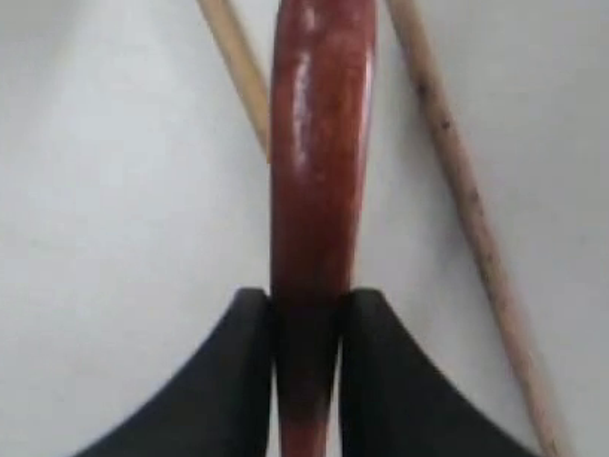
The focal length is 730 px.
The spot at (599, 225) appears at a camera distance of 18.0 cm.
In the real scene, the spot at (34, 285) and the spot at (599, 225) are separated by 14.5 cm, point to point.
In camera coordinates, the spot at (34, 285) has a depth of 19.9 cm.
